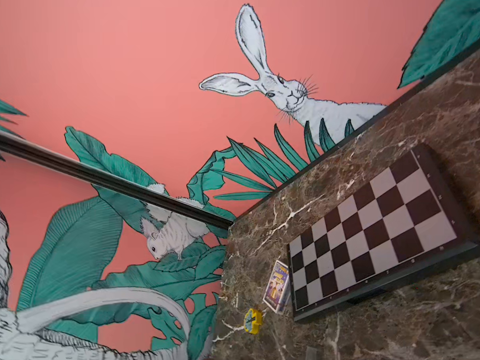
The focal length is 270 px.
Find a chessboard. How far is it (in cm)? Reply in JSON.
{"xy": [396, 233], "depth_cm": 33.2}
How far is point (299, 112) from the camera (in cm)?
51.8
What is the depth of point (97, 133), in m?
0.685
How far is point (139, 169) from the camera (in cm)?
79.1
